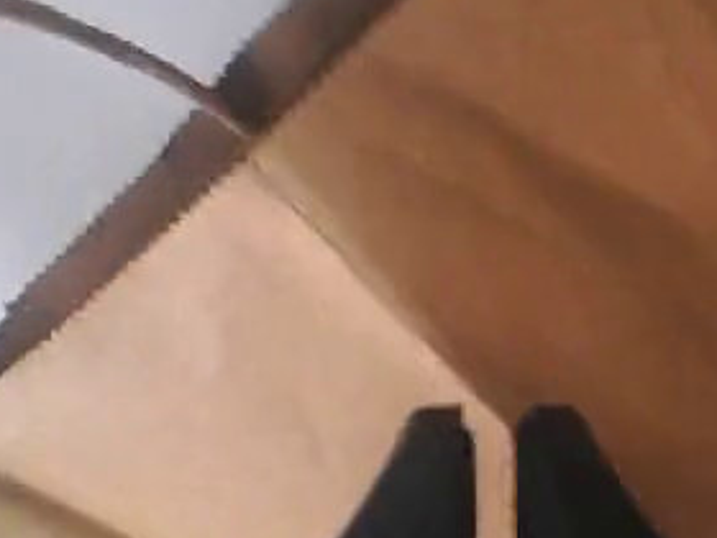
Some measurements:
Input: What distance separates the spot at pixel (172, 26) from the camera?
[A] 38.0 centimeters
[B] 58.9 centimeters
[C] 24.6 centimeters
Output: B
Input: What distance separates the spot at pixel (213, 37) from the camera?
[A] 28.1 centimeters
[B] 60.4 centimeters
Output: B
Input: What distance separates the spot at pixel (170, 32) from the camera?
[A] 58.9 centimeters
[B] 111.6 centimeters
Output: A
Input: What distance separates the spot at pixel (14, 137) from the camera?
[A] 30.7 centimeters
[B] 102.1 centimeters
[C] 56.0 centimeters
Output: C
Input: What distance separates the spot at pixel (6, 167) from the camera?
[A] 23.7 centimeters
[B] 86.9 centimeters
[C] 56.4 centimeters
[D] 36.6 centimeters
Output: C
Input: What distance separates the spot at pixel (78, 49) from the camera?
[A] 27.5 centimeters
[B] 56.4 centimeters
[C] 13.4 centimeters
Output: B
